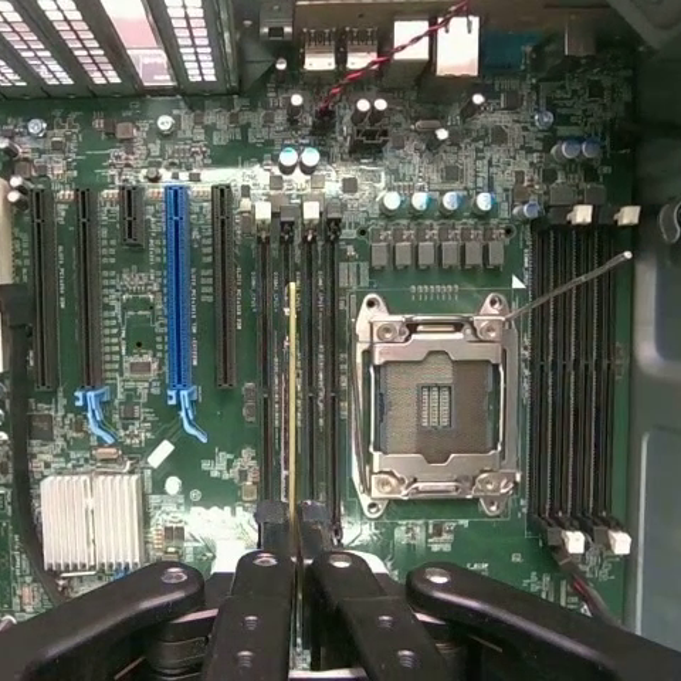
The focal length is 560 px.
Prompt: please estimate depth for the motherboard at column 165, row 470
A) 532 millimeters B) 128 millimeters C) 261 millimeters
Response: C)

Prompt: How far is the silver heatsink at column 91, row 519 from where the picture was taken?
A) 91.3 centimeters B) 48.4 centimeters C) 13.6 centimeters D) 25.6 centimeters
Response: D)

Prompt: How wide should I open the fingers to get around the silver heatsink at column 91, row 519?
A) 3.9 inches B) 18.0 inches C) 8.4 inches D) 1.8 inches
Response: D)

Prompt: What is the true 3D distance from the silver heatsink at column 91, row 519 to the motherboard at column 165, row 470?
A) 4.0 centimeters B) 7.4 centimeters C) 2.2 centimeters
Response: A)

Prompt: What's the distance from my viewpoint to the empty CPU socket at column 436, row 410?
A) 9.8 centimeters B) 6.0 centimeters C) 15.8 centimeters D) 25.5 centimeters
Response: D)

